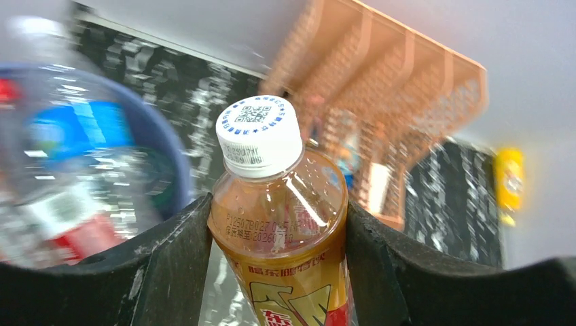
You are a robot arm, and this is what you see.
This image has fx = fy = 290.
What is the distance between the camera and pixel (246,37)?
0.581 metres.
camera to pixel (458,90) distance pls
0.518 metres.
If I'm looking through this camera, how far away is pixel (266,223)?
0.114 metres.
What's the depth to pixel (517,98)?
0.665 metres.
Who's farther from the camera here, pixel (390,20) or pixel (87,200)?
Pixel (390,20).
